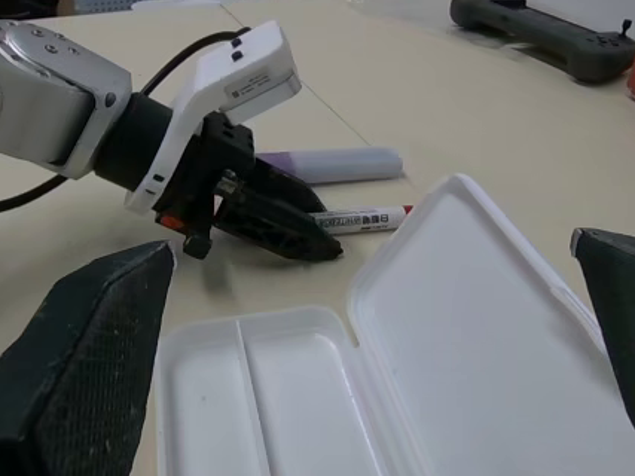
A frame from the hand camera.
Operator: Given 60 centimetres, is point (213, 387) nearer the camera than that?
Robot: yep
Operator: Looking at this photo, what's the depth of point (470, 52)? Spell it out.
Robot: sixty-four centimetres
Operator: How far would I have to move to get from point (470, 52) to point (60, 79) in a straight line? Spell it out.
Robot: fifty centimetres
